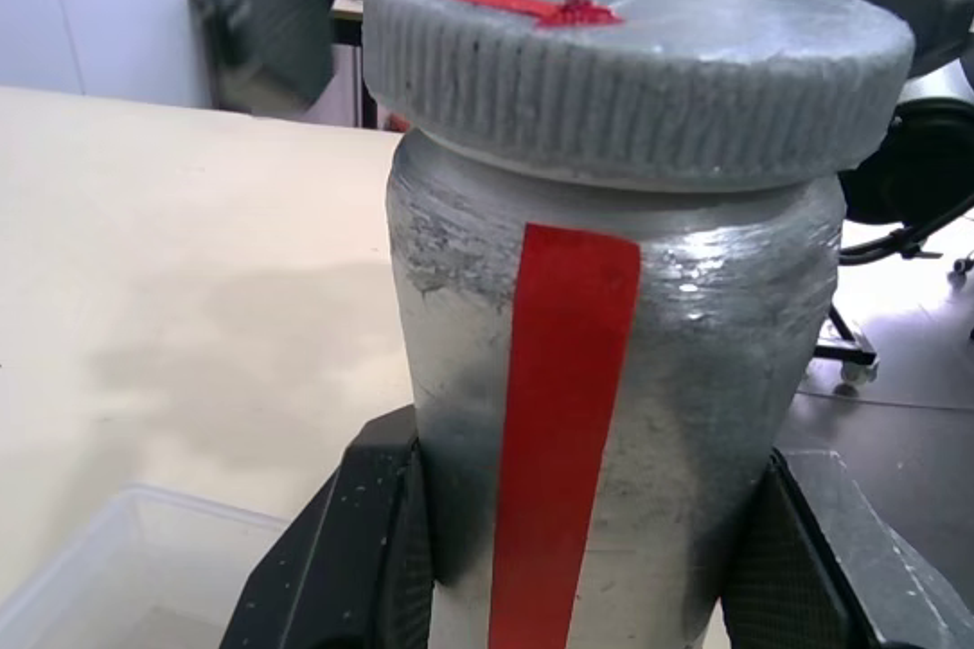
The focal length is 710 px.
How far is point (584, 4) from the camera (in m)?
0.060
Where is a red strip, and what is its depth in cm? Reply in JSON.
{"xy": [575, 302], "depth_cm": 5.9}
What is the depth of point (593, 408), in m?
0.063
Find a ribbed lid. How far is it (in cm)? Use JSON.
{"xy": [730, 119], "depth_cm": 5.3}
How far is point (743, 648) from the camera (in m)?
0.082
